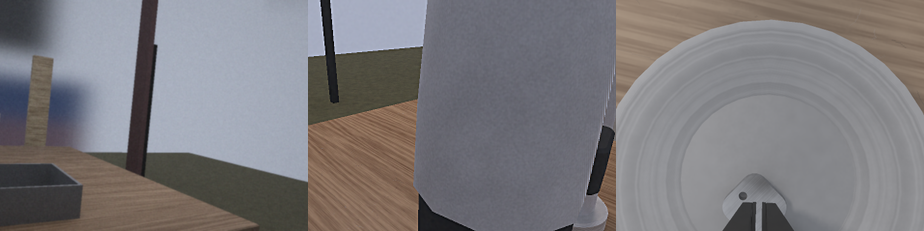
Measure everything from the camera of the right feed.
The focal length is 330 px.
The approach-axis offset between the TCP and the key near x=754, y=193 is 10 mm.
